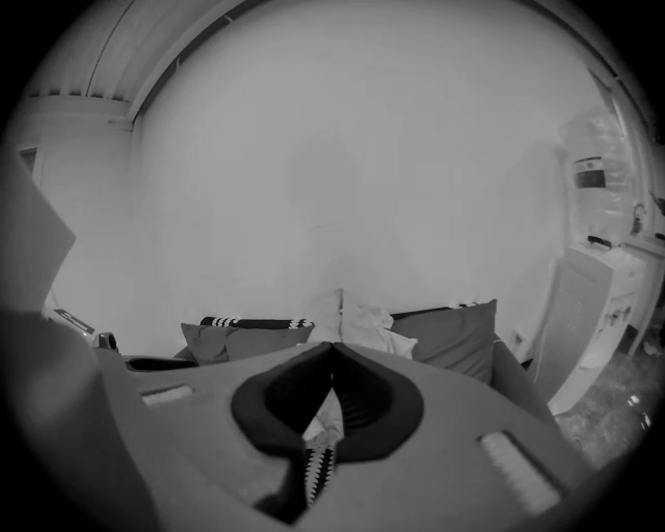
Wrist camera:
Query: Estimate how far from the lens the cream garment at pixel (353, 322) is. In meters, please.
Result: 0.427 m
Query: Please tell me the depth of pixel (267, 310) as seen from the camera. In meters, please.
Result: 0.709 m
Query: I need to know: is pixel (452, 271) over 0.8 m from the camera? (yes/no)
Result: no
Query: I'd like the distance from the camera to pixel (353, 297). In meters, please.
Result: 0.580 m
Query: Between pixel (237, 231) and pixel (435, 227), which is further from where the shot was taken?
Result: pixel (237, 231)
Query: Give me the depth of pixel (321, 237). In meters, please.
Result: 0.540 m
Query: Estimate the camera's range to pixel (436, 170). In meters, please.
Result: 0.391 m
